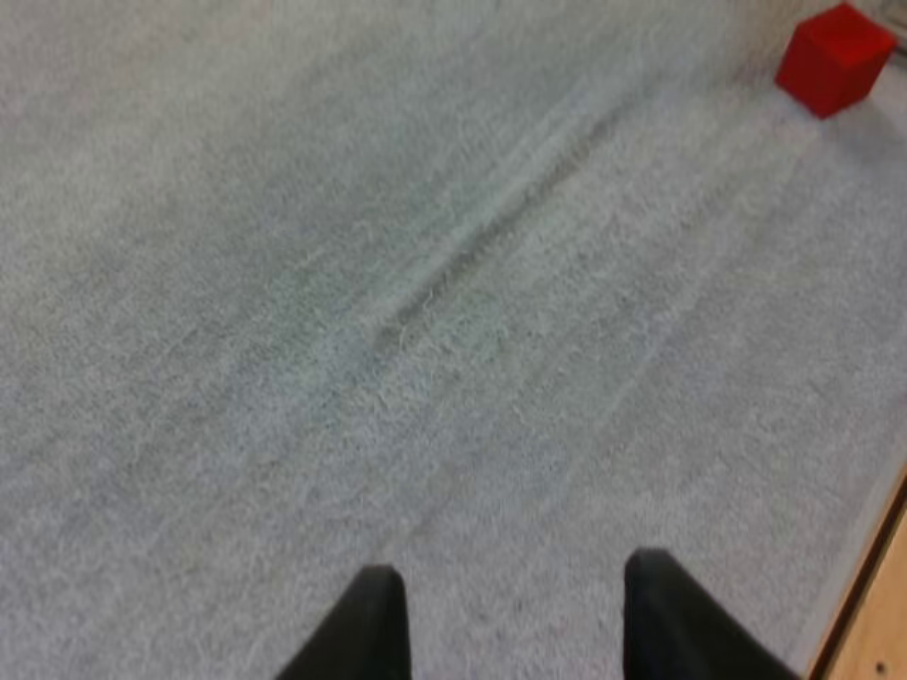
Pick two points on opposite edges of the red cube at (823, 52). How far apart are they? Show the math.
Physical size ~ 5.0 cm
Opposite edges: (794, 32), (871, 87)
Size in pixels = sqrt((871 - 794)**2 + (87 - 32)**2) = 95 px
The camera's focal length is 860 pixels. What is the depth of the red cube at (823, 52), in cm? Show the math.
Depth = focal length * physical size / size in pixels = 860 * 5.0 / 95 = 45.3 cm
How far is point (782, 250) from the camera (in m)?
0.406
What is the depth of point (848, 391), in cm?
36.9
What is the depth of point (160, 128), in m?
0.426
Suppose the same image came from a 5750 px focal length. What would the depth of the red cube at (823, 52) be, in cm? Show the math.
Depth = focal length * physical size / size in pixels = 5750 * 5.0 / 95 = 302.6 cm
